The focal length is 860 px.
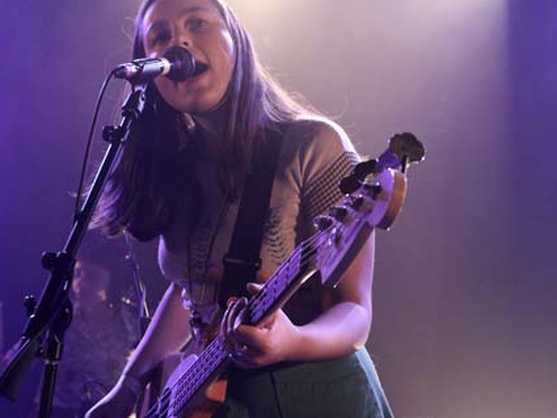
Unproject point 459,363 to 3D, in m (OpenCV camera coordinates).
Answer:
(1.08, 0.92, 5.10)

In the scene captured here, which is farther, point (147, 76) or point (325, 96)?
point (325, 96)

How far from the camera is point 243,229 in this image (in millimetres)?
2129

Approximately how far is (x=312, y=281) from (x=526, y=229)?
3417mm

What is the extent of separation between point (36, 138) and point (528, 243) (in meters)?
3.13

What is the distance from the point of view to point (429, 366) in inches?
202

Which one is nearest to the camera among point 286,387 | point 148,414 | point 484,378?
point 286,387

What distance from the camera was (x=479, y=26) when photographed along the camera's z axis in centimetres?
530

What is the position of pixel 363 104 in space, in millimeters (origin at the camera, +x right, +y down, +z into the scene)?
(533, -656, 5370)

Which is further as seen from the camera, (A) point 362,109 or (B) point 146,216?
(A) point 362,109

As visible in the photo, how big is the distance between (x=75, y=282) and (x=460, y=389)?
2341 millimetres

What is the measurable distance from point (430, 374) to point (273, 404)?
11.1 feet

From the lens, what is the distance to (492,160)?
5.22 metres

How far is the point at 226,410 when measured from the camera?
1988mm

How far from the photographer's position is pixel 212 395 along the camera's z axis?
1957mm

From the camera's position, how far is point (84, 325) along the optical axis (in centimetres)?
468

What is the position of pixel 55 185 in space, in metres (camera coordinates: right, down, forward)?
(-1.41, -0.15, 5.48)

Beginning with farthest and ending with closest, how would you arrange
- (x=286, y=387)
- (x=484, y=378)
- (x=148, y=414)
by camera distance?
(x=484, y=378)
(x=148, y=414)
(x=286, y=387)

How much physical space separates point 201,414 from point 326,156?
692 mm

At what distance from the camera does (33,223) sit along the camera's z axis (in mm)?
5510

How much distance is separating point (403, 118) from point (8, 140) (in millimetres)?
2489

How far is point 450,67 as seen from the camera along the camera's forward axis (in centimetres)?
532
